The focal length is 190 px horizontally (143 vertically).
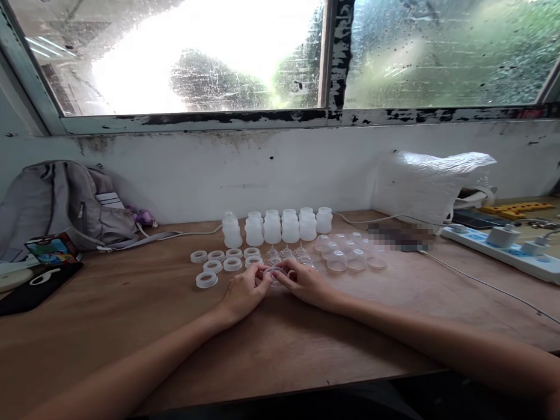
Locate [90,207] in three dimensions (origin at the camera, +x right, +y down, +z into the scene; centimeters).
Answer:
(-57.8, -0.9, 53.2)

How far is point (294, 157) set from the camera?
68.3cm

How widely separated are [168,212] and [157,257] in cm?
27.1

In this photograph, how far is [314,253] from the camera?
1.652 feet

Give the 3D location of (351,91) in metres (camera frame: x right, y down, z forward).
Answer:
(1.376, -3.063, 3.862)

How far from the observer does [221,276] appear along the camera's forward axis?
0.421 m

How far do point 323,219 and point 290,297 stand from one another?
0.324 meters

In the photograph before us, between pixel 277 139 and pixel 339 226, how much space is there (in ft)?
1.449

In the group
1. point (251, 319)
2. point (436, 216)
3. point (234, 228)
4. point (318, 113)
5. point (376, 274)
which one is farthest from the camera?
point (318, 113)

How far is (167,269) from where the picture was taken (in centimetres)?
44.5

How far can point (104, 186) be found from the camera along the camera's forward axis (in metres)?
0.570

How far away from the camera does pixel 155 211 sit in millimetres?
689

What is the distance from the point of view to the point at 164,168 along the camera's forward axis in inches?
24.56

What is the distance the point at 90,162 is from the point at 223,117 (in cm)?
47.7

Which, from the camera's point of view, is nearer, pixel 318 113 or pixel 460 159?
pixel 460 159

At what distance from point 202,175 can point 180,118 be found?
242mm

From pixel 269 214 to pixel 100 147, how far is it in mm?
607

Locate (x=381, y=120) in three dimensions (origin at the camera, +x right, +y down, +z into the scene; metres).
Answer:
(0.380, -0.449, 0.760)

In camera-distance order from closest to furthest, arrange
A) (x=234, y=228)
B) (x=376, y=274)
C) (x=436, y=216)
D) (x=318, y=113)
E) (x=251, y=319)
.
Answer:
(x=251, y=319)
(x=376, y=274)
(x=234, y=228)
(x=436, y=216)
(x=318, y=113)

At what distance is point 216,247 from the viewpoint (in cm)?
53.4

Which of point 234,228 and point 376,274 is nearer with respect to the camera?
point 376,274

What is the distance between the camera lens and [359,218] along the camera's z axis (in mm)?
738

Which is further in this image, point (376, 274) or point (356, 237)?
point (356, 237)
